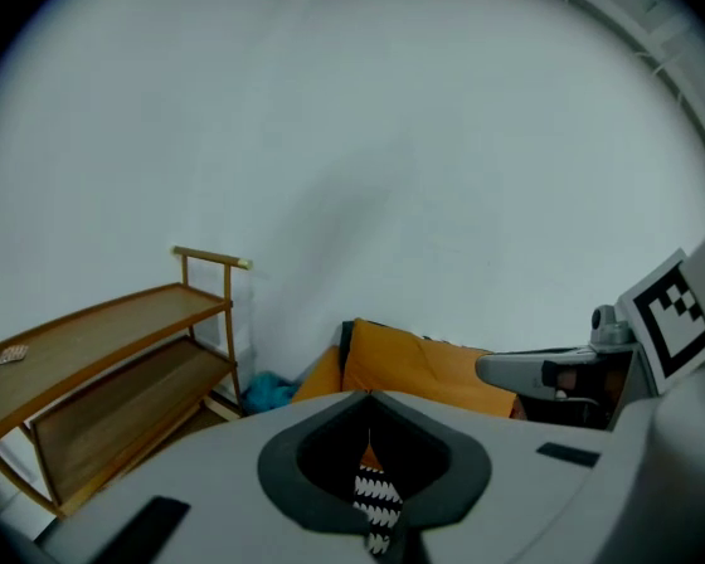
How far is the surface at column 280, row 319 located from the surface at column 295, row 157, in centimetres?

About 60.5 cm.

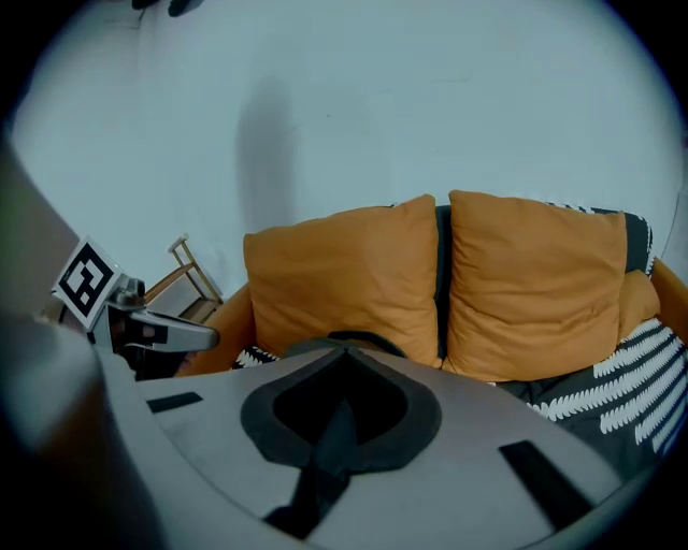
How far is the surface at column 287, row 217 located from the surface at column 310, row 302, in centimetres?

About 35.1 cm.

